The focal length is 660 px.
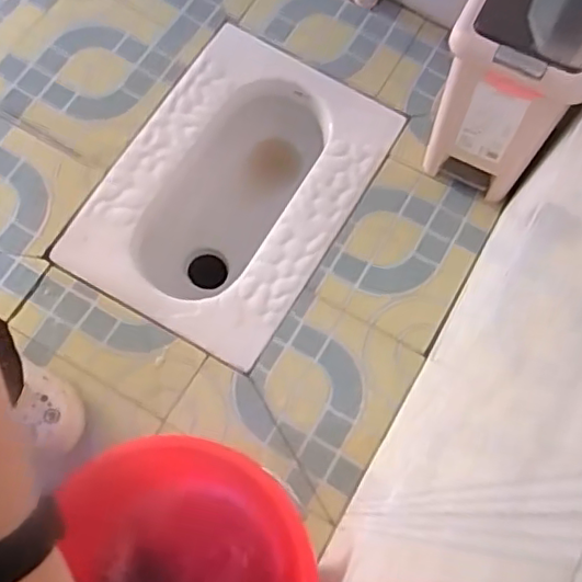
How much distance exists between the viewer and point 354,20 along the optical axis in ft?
4.361

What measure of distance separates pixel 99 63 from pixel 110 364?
59.1 centimetres

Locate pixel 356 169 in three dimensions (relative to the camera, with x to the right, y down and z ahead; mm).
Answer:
(120, -222, 1209)

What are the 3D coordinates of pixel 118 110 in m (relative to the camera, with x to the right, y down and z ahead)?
(-0.325, -0.341, 1.243)

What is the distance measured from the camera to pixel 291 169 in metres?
1.302

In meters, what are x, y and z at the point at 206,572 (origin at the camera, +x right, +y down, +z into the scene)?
(-0.111, 0.369, 0.854)

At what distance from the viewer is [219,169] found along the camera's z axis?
52.20 inches

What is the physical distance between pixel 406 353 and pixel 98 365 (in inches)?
20.32

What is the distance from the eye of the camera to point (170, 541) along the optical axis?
868 millimetres

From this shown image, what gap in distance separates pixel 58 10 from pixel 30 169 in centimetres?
36.4

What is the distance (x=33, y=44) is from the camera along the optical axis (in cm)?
132.1

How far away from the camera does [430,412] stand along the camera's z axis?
1.061 m

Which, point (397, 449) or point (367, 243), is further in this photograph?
point (367, 243)

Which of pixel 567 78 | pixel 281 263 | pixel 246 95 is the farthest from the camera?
pixel 246 95

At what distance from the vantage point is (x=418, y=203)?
1203mm

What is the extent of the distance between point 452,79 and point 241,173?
49.5 centimetres

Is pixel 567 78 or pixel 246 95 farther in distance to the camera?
pixel 246 95

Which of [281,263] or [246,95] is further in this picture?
[246,95]

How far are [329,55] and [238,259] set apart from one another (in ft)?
1.463

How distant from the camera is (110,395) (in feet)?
3.594

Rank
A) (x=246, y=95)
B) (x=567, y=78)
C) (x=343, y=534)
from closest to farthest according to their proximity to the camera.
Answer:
1. (x=567, y=78)
2. (x=343, y=534)
3. (x=246, y=95)

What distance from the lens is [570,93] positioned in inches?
34.23

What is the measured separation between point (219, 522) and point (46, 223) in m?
0.628
